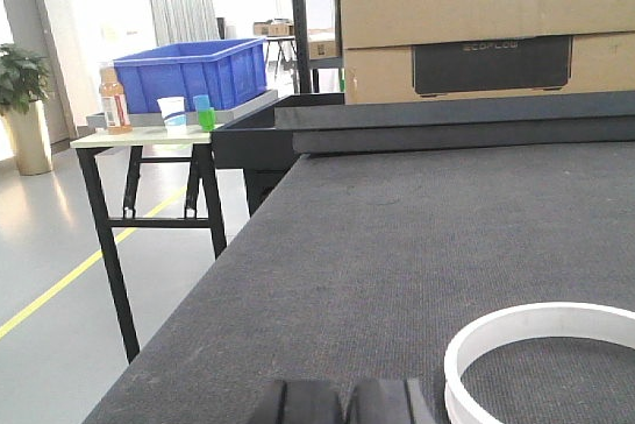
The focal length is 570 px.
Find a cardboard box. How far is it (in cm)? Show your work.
Pixel: (601, 61)
Edge pixels: (494, 40), (497, 95)
Size in pixels = sqrt((497 - 494)^2 + (95 - 40)^2) = 55 px
Physical size: about 8.9 cm
Distance from the camera = focal length * physical size / size in pixels = 570 * 8.9 / 55 = 92.2 cm
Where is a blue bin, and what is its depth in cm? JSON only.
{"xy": [225, 70], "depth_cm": 169.4}
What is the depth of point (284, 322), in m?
0.46
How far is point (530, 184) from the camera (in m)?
0.74
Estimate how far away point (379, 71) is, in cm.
99.6
